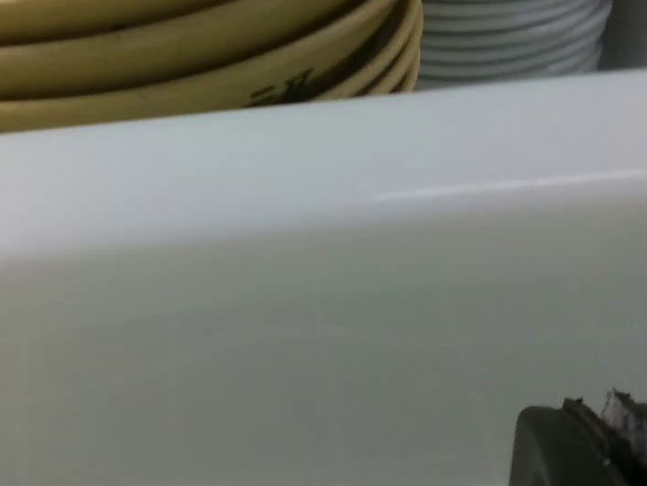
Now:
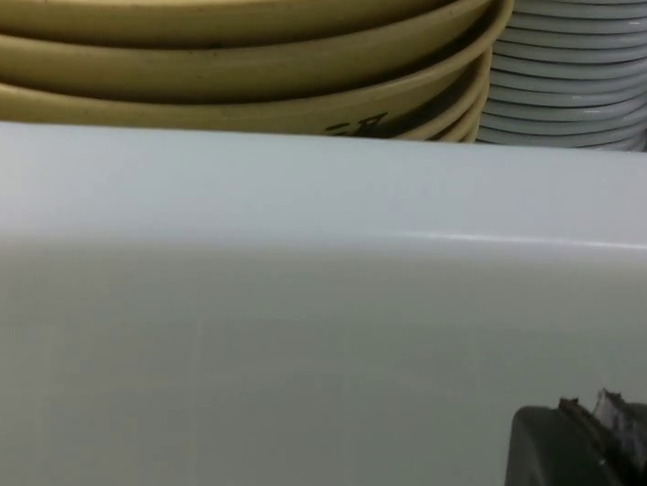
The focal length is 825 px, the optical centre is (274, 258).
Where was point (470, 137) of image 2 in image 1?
[410, 77]
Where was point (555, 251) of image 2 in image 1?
[469, 190]
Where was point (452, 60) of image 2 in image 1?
[372, 3]
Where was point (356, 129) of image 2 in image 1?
[284, 91]
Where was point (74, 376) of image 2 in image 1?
[21, 385]
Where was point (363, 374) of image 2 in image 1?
[309, 339]
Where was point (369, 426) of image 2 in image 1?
[331, 388]
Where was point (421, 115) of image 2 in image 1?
[351, 64]
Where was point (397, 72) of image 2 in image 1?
[315, 24]
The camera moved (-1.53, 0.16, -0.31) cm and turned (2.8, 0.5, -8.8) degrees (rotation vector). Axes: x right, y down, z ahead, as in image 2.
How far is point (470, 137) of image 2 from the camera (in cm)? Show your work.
Match in image 1: (410, 77)
Lens distortion: small
With the camera's turn undone = (410, 77) rotated by (-2.8, -0.5, 8.8) degrees = (424, 141)
Parallax in x = 424 − 470 = -46 px
Pixels from centre = 424 − 274 = 150 px
Depth = (focal length × move right − pixels from centre × move ahead) / parallax = (825 × (-1.53) − 150 × (-0.31)) / (-46) = (-1262.25 − (-46.5)) / (-46) = -1215.75 / (-46) = 26.4 cm
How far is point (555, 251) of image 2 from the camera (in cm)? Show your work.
Match in image 1: (469, 190)
Lens distortion: small
With the camera's turn undone = (469, 190) rotated by (-2.8, -0.5, 8.8) degrees = (466, 260)
Parallax in x = 466 − 555 = -89 px
Pixels from centre = 466 − 274 = 192 px
Depth = (focal length × move right − pixels from centre × move ahead) / parallax = (825 × (-1.53) − 192 × (-0.31)) / (-89) = (-1262.25 − (-59.52)) / (-89) = -1202.73 / (-89) = 13.5 cm
